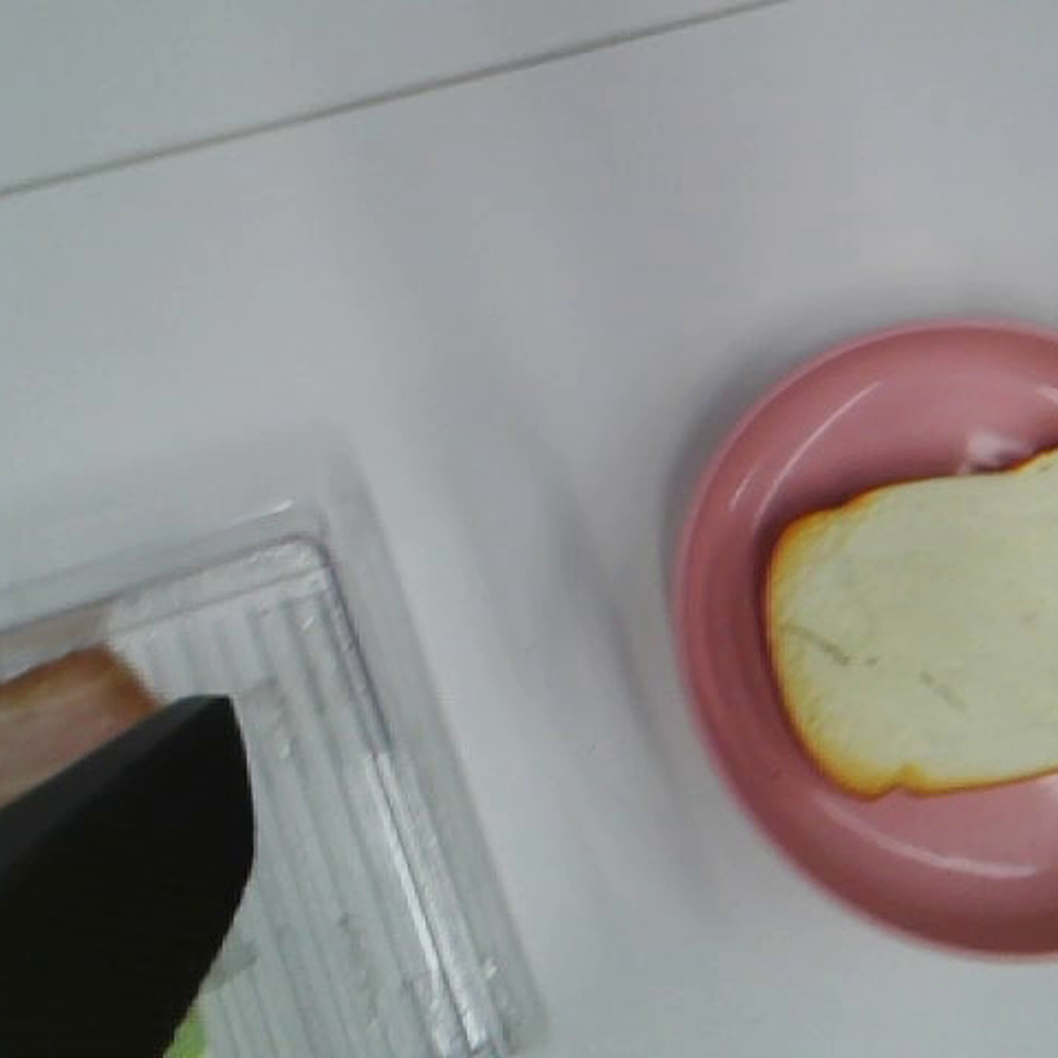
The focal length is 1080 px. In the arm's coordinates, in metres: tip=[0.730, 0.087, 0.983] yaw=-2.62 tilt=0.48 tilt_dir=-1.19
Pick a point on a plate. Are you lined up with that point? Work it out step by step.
Plate: pixel (995, 869)
Going straight down, the gripper lands at: (604, 657)
Offset right in the image ≈ 0.129 m
Offset up in the image ≈ -0.066 m
Image right, in the arm's axes = (cos(yaw), sin(yaw)) = (cos(-2.62), sin(-2.62)) = (-0.867, -0.498)
Image up, in the arm's axes = (-sin(yaw), cos(yaw)) = (0.498, -0.867)
Move = offset right × image right + offset up × image up = 0.129 × (-0.867, -0.498) + (-0.066) × (0.498, -0.867) = (-0.145, -0.007) m
Goal = tip + move = (0.730, 0.087) + (-0.145, -0.007) = (0.585, 0.080) m
Length of the move = √((-0.145)² + (-0.007)²) = 0.145 m
Lined up (within 0.02 m)? 0.145 ≥ 0.02, so no
